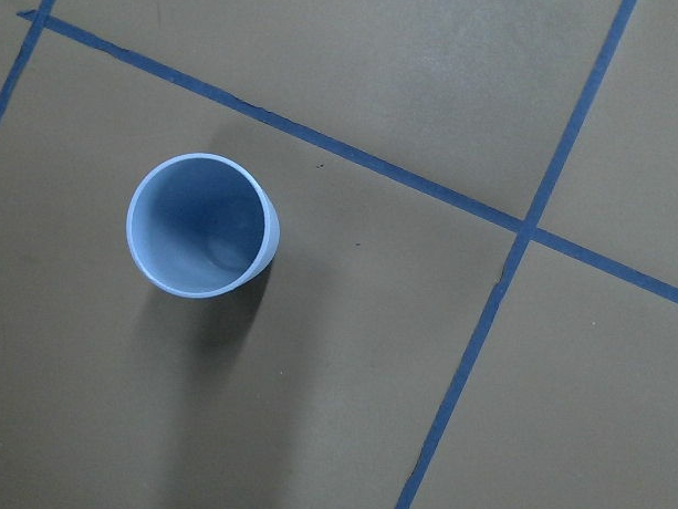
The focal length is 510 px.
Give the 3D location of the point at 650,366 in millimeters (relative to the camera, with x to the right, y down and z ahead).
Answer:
(229, 82, 372)

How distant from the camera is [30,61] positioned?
39.1cm

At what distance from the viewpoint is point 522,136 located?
378 mm

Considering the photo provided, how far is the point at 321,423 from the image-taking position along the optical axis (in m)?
0.380

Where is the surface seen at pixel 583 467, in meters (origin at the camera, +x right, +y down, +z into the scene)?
(0.180, 0.157, 0.372)

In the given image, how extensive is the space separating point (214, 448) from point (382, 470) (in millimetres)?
126

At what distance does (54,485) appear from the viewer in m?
0.385

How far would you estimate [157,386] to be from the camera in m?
0.384

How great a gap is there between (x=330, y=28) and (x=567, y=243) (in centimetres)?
23.9

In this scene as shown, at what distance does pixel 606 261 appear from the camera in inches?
14.72

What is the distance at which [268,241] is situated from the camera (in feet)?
0.945

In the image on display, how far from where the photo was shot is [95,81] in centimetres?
38.9

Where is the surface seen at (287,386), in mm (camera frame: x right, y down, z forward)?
(-39, 98, 381)

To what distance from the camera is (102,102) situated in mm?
388

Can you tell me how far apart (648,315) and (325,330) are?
23.8 centimetres

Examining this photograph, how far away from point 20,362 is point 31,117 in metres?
0.185

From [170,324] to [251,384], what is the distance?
0.075 meters
